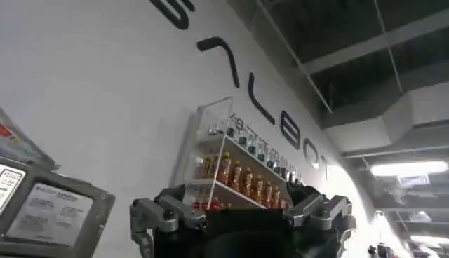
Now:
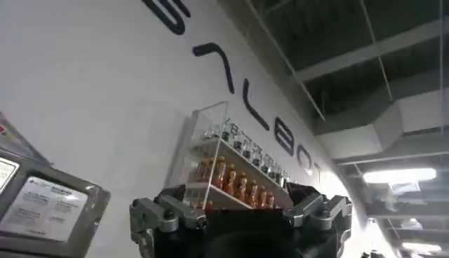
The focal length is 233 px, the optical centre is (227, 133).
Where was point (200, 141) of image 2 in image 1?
[205, 137]
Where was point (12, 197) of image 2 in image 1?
[19, 204]
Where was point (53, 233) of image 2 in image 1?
[60, 237]
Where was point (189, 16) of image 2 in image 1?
[193, 10]
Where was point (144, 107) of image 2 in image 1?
[148, 105]
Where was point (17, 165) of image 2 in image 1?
[23, 173]
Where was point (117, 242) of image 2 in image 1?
[124, 240]
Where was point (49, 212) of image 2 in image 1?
[55, 218]
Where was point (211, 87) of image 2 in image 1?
[216, 82]
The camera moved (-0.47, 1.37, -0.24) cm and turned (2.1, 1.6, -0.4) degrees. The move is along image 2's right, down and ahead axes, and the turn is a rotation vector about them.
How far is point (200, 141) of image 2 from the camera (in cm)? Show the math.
Same point in image 1: (205, 137)
Lens distortion: small
Without the rotation = (205, 137) rotated by (-2.1, -1.6, 0.4) degrees = (198, 145)
Disparity in y = 145 − 141 = 4 px, too small to triangulate
Depth ≈ 61.6 cm
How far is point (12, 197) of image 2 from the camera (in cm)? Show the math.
Same point in image 1: (19, 204)
Lens distortion: small
Without the rotation = (19, 204) rotated by (-2.1, -1.6, 0.4) degrees = (4, 214)
Disparity in y = 214 − 197 = 17 px
Pixels from centre = 214 − 133 = 81 px
Depth = (focal length × move down − pixels from centre × move ahead) / disparity = (233 × 1.37 − 81 × (-0.24)) / 17 = (319.21 − (-19.44)) / 17 = 338.65 / 17 = 19.9 cm
